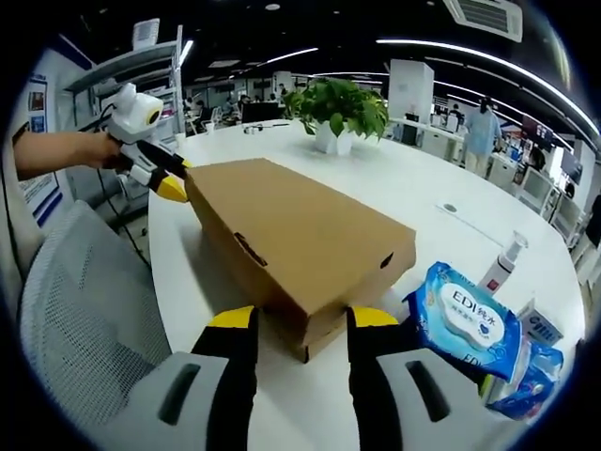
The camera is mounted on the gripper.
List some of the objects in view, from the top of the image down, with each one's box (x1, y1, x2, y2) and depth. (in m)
- green potted plant: [285, 79, 389, 155]; 0.553 m
- black monitor: [242, 102, 282, 123]; 2.618 m

